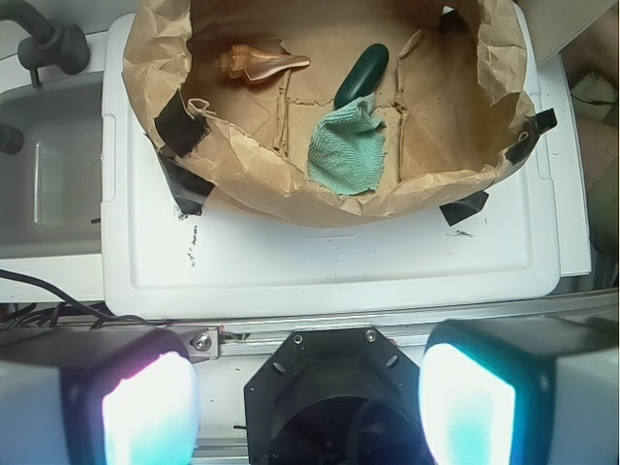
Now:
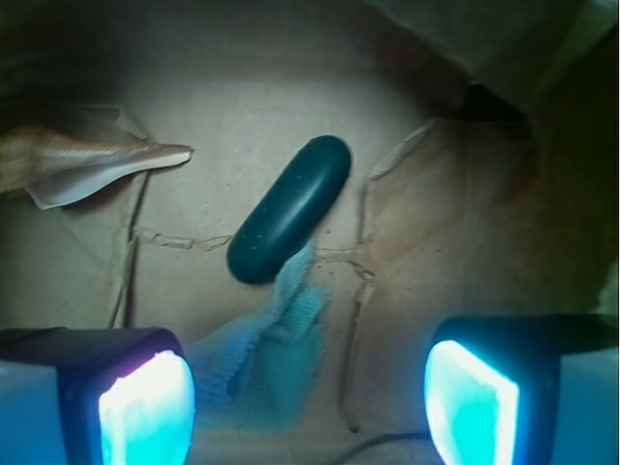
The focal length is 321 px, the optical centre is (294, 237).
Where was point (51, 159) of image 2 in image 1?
[255, 57]
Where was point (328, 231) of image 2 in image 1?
[380, 93]
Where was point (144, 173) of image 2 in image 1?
[290, 70]
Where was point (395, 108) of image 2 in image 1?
[406, 32]
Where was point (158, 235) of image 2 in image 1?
[297, 99]
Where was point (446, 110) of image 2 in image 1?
[431, 31]
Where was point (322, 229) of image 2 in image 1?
[377, 92]
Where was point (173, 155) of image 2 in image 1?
[302, 61]
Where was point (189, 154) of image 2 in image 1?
[309, 62]
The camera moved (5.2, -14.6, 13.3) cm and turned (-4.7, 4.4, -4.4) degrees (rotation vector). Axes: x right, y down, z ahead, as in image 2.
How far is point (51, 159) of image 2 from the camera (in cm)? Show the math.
Match in image 1: (255, 57)
Lens distortion: too large to triangulate
Estimated depth ~ 11.6 cm
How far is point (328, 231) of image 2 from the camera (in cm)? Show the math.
Match in image 1: (380, 93)
Lens distortion: small
Without the rotation = (380, 93) rotated by (4.7, -4.4, 4.4) degrees = (369, 70)
Parallax in y = 70 - 231 = -161 px
Pixels from centre = 70 - 237 = -167 px
Depth = (focal length * move down - pixels from centre * move ahead) / parallax = (321 * (-14.6) - (-167) * 13.3) / (-161) = (-4686.6 - (-2221.1)) / (-161) = -2465.5 / (-161) = 15.3 cm
